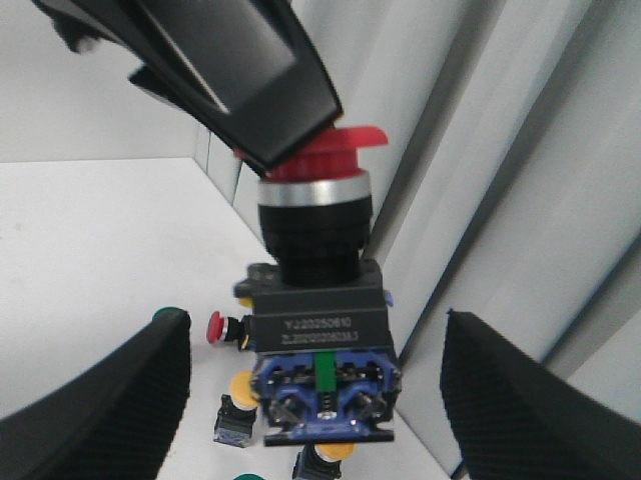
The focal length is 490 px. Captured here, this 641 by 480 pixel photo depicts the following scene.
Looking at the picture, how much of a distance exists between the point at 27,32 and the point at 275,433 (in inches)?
26.64

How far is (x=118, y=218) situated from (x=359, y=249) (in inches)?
25.94

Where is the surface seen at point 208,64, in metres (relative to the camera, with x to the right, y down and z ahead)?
(-0.022, -0.034, 0.102)

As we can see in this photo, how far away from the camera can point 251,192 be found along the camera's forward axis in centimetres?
77.5

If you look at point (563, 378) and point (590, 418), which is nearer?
point (590, 418)

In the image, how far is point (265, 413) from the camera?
0.121 meters

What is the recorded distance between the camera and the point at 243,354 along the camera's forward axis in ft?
1.957

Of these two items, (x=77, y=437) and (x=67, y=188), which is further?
(x=67, y=188)

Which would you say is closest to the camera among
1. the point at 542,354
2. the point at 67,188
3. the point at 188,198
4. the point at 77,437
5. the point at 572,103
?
the point at 77,437

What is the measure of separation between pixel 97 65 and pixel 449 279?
55.8 centimetres

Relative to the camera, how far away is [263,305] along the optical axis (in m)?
0.116

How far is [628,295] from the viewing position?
39.4 centimetres

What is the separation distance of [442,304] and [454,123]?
0.202 m

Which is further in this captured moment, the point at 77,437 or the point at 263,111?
the point at 263,111

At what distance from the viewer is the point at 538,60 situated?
392mm

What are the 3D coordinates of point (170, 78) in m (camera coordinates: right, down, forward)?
(-0.031, -0.032, 0.104)

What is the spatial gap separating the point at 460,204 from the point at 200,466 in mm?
354

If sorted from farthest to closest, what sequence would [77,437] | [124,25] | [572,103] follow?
[572,103]
[124,25]
[77,437]

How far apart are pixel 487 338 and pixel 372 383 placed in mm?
31

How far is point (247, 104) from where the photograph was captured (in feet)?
0.341

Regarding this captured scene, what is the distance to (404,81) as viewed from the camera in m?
0.501

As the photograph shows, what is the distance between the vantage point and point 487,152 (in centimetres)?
44.2

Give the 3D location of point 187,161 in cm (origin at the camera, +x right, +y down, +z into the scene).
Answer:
(-23.3, -12.0, 88.8)
